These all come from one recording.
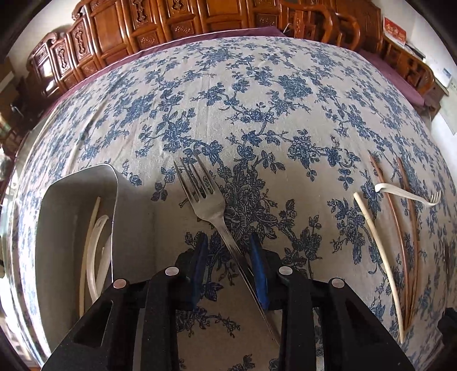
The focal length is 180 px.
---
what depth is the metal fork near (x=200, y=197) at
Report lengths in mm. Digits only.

148

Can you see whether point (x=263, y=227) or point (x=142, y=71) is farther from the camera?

point (x=142, y=71)

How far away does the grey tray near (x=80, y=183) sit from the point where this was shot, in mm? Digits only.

118

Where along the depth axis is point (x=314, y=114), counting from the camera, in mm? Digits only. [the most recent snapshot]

179

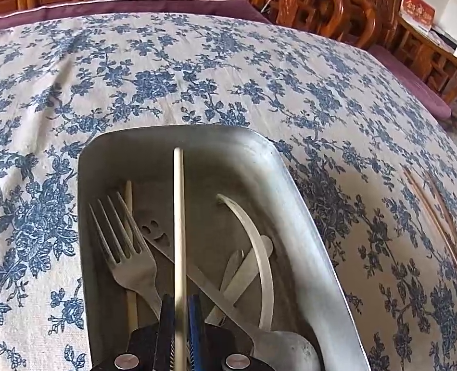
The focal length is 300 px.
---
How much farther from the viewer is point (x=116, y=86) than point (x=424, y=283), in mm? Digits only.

66

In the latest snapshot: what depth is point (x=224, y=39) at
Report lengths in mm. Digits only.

446

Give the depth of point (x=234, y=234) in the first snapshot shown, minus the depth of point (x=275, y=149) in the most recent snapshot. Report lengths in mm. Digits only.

-57

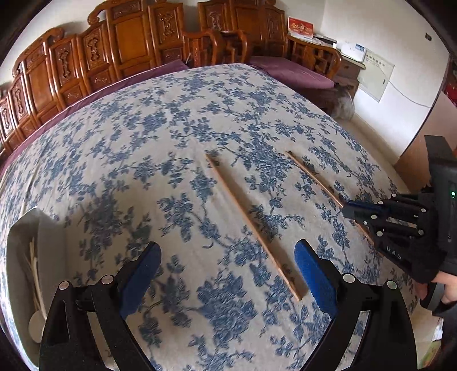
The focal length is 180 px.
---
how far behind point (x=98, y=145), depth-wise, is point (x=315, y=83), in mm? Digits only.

476

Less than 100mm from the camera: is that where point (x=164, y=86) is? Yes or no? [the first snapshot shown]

No.

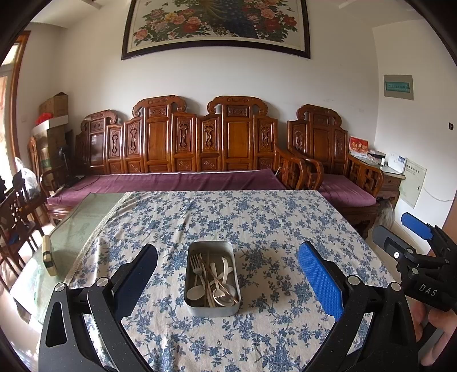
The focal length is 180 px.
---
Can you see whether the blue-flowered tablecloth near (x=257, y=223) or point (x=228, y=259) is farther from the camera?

blue-flowered tablecloth near (x=257, y=223)

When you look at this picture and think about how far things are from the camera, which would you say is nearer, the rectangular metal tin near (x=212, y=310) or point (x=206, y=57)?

rectangular metal tin near (x=212, y=310)

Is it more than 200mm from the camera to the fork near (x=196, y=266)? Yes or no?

Yes.

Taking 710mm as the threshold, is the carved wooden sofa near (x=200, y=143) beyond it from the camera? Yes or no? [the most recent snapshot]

Yes.

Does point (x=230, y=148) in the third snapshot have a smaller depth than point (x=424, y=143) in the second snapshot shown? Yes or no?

Yes.

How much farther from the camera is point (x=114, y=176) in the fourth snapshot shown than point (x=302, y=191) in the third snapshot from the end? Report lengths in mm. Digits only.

1117

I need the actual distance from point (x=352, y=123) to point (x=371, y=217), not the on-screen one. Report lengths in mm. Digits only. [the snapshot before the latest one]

1716

